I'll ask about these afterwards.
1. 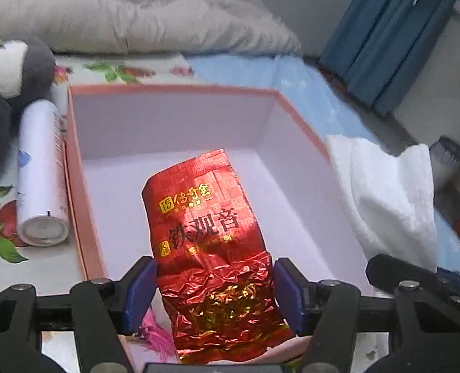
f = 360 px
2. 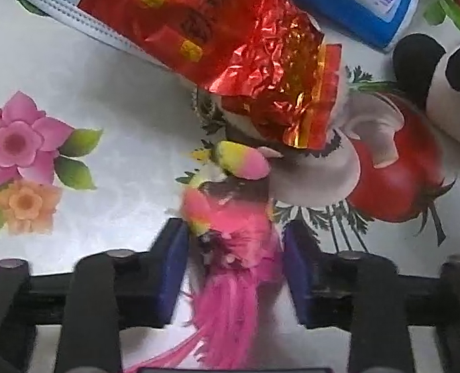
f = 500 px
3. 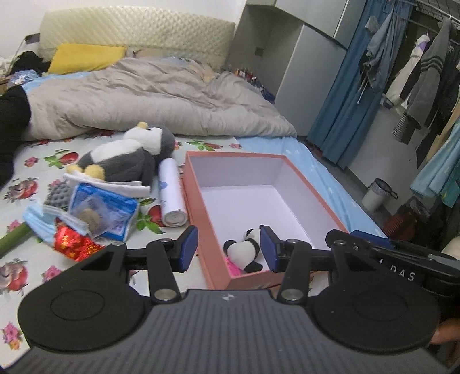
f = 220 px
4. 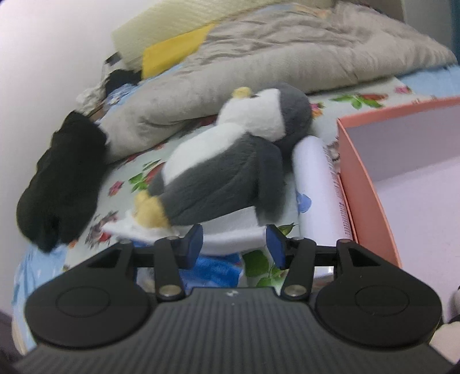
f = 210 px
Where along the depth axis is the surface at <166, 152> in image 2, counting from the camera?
Roughly 7.5 inches from the viewpoint.
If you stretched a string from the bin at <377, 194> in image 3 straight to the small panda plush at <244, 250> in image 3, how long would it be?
Approximately 76.2 inches.
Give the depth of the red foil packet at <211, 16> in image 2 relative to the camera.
Close to 6.5 inches.
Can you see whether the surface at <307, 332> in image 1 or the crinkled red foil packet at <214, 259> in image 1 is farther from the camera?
Probably the crinkled red foil packet at <214, 259> in image 1.
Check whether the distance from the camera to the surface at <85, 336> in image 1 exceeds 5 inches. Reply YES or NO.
NO.
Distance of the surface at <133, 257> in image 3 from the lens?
3.4 inches from the camera.
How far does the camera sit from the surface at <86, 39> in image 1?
Approximately 23.2 inches.
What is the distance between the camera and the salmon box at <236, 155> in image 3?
23.0 inches.
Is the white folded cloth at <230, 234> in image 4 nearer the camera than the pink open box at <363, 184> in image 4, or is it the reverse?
Going with the pink open box.
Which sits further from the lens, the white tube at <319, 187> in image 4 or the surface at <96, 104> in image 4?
The surface at <96, 104> in image 4, it's more distant.
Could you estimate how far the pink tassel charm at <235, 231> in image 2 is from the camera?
It's about 6.3 inches away.
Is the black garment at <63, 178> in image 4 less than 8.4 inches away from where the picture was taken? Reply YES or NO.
NO.
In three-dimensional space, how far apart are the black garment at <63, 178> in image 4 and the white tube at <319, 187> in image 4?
Roughly 22.7 inches in a straight line.
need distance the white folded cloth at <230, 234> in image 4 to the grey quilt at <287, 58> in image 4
Straight line: 16.3 inches.
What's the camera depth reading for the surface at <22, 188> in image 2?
Roughly 6.7 inches.
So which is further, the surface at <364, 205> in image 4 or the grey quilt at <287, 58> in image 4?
The grey quilt at <287, 58> in image 4 lies farther out.
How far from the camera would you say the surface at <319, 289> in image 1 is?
Depth: 4.3 inches.
